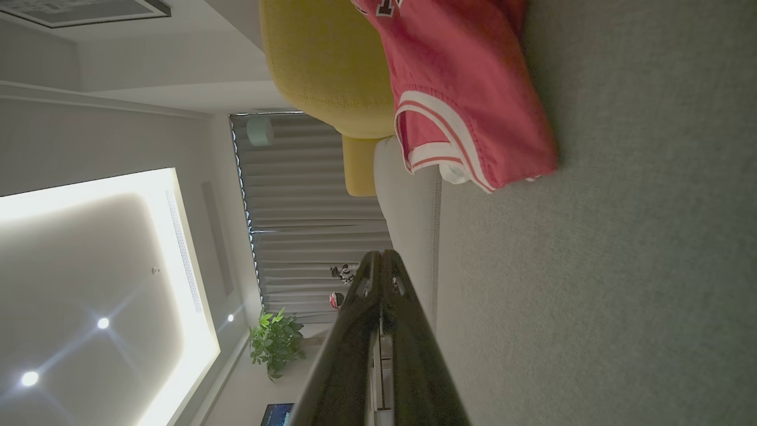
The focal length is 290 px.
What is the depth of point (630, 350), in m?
0.13
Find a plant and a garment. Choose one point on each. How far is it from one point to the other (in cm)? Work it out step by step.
Plant: pixel (274, 335), depth ≈ 344.7 cm
Garment: pixel (471, 125), depth ≈ 19.6 cm
Offset in the image plane ≈ 180.7 cm
Depth offset = 344.7 - 19.6 = 325.1 cm
Distance = √(offset in the image plane² + depth offset²) = √(180.7² + 325.1²) = 371.9 cm
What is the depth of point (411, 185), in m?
0.79
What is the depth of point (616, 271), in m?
0.14
